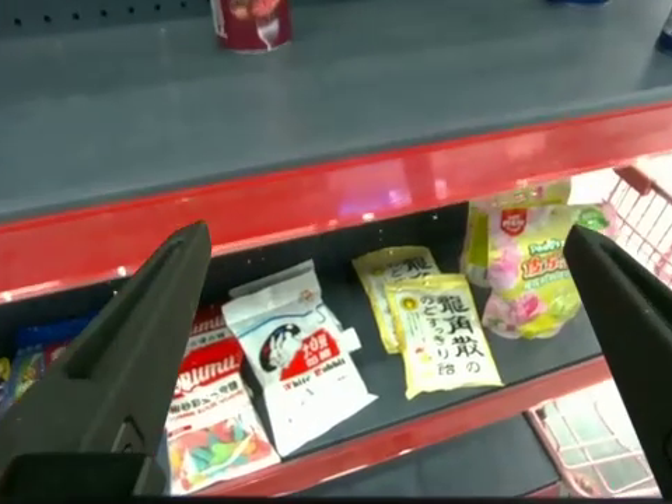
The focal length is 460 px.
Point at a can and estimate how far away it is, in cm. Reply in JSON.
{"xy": [259, 34], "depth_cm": 38.5}
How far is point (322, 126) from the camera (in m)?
0.30
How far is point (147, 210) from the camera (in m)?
0.25
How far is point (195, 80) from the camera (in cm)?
35.9
